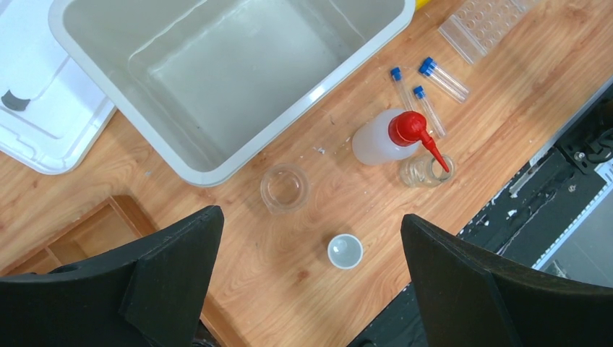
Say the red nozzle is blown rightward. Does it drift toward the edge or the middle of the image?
the edge
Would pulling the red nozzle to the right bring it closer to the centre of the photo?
no
